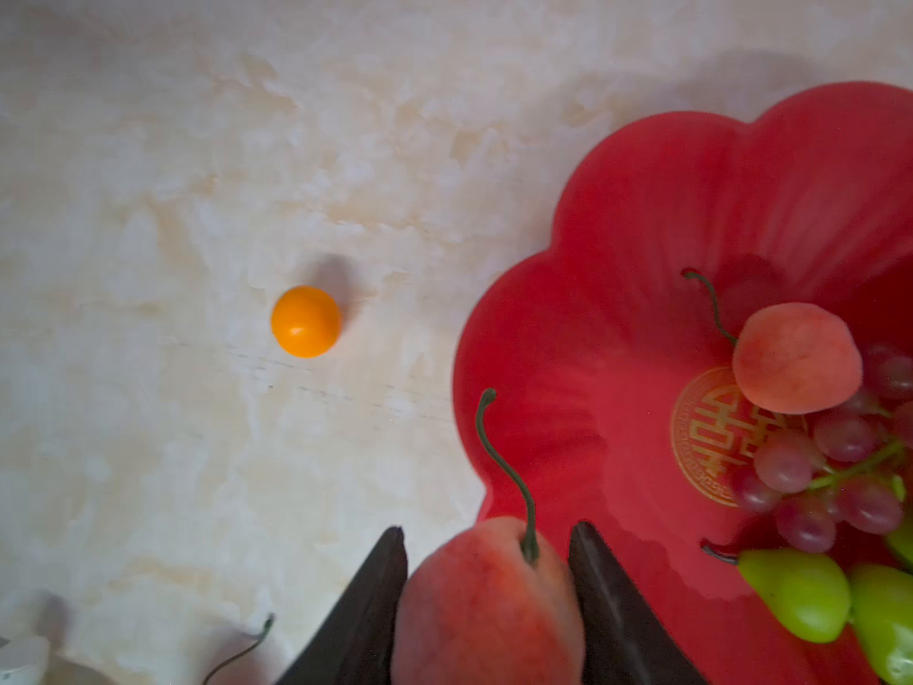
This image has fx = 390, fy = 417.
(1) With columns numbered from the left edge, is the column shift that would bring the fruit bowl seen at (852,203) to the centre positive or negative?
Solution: negative
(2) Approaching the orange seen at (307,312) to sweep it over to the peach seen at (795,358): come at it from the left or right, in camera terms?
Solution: left
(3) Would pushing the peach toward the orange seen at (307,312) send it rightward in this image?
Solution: no
